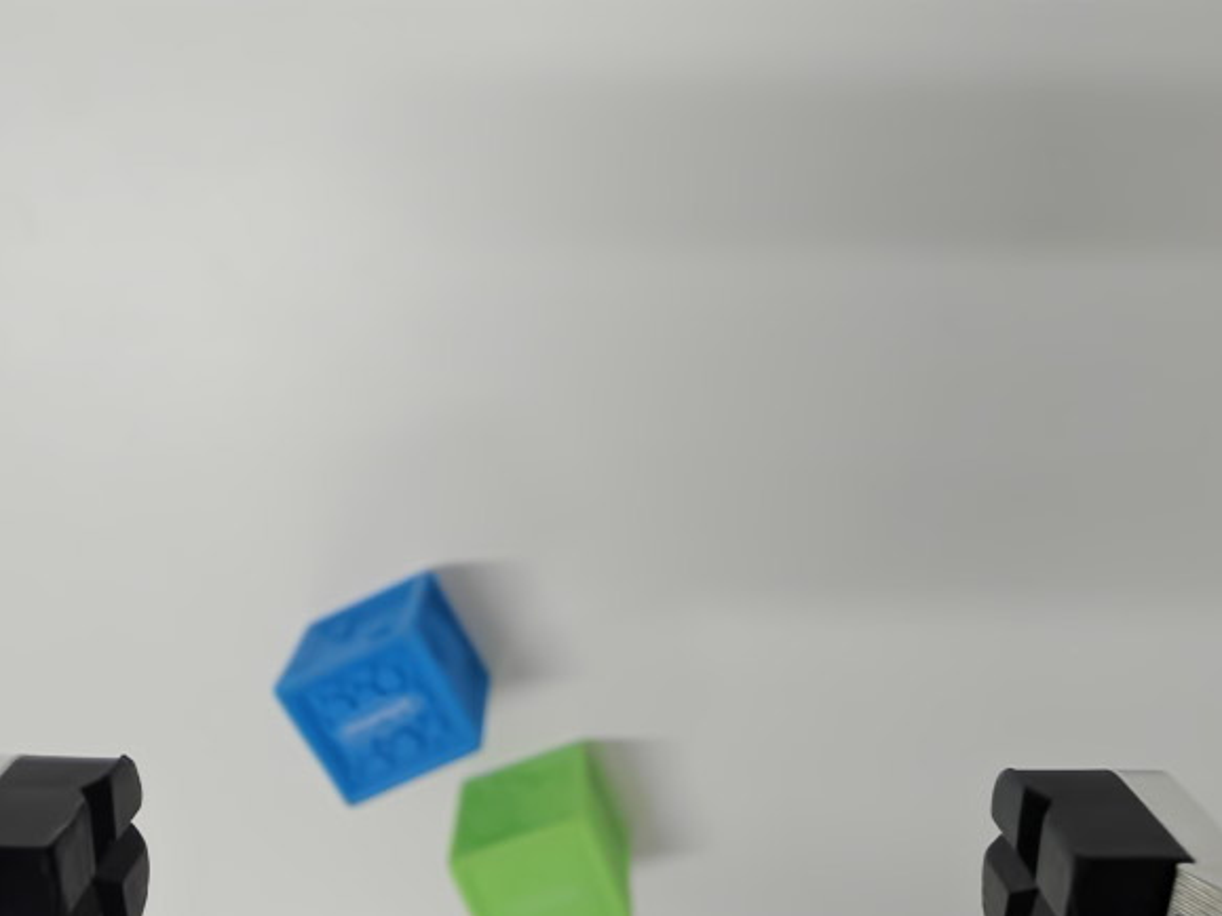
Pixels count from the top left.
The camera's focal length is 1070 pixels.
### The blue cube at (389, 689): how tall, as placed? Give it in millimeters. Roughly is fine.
About 52 millimetres

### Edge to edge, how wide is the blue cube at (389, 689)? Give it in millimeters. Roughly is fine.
About 69 millimetres

